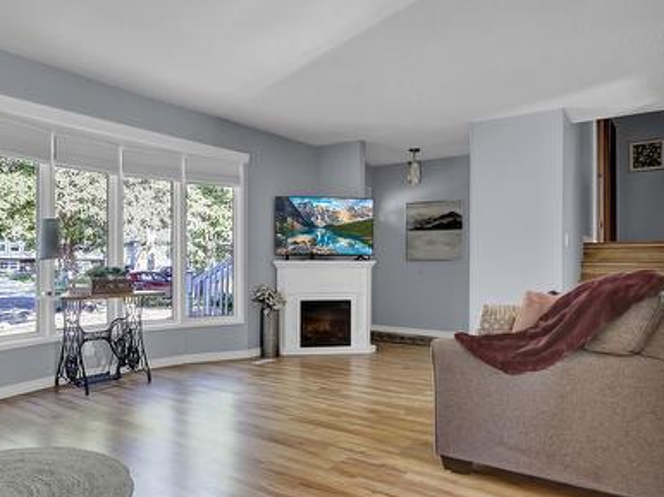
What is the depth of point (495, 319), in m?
2.92
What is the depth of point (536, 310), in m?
2.71
